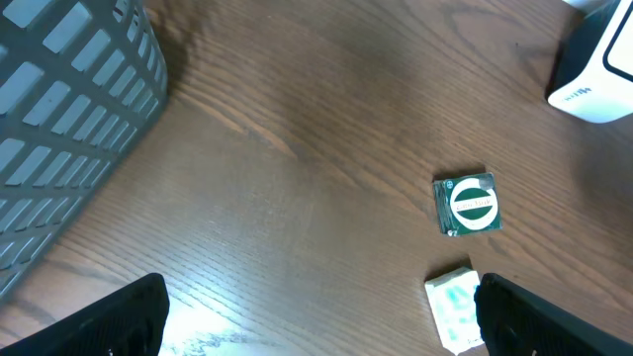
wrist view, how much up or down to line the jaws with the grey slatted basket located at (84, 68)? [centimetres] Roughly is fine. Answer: Up by 5 centimeters
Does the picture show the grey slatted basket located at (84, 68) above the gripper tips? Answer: Yes
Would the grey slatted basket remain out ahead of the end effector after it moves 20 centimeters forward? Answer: No
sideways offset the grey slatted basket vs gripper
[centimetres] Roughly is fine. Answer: Left by 13 centimeters
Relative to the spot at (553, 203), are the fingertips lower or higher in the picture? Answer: Lower
